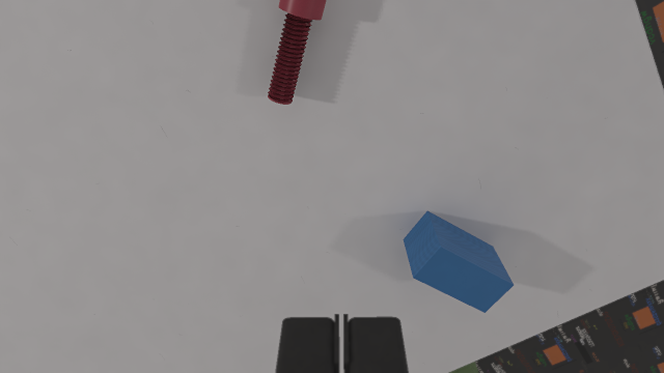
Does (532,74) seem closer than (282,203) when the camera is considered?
Yes

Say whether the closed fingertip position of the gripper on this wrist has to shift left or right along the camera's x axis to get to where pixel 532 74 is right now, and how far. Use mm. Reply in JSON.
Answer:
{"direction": "right", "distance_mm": 155}

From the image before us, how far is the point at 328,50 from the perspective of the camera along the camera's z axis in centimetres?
34.1

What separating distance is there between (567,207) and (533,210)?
0.031 meters

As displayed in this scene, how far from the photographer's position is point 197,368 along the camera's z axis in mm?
514

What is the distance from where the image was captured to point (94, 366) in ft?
1.673

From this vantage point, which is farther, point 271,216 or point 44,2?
point 271,216

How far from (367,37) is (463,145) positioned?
0.124m

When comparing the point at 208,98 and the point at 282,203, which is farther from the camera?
the point at 282,203

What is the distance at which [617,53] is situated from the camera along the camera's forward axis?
1.134 ft

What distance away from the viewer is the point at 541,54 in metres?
0.345

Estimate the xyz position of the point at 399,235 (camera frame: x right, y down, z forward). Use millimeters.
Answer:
(65, 47, 427)

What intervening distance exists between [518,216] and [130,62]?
35.9cm

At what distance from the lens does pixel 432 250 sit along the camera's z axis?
374 mm

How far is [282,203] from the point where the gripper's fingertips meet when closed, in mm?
288

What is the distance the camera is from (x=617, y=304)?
67.86 inches

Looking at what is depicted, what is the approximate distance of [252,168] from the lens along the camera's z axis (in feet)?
1.278

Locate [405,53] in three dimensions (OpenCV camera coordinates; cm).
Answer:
(5.6, -10.2, 34.3)

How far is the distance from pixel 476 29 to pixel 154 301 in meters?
0.396

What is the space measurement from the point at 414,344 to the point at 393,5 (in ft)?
1.172

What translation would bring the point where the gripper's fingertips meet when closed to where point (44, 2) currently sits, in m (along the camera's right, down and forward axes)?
(-0.209, -0.174, 0.197)

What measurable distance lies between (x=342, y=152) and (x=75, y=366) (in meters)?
0.400

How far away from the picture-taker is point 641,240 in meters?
0.435

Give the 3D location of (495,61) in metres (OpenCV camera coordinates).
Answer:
(0.126, -0.097, 0.347)
